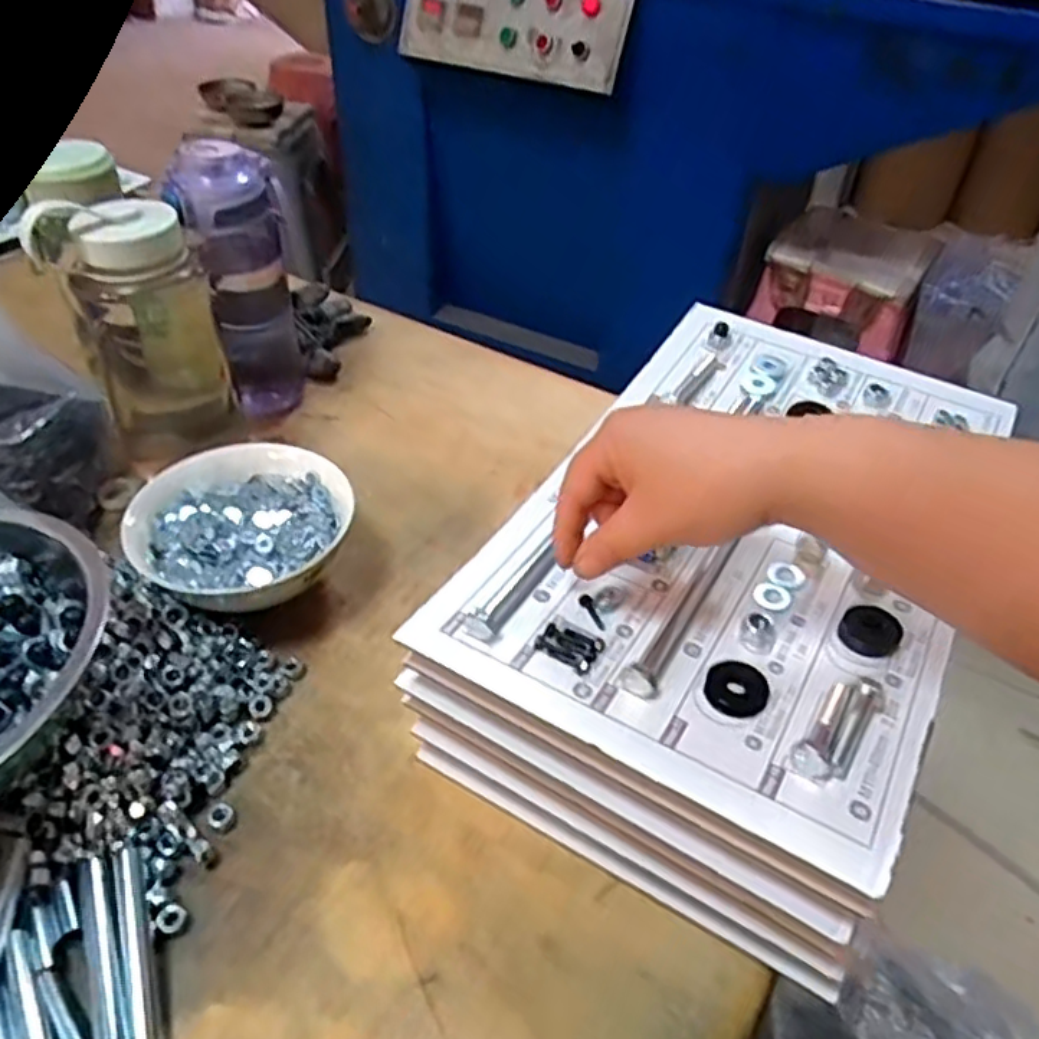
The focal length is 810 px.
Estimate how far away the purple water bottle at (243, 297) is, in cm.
65.7
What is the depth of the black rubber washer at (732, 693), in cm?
38.9
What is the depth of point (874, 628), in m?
0.411
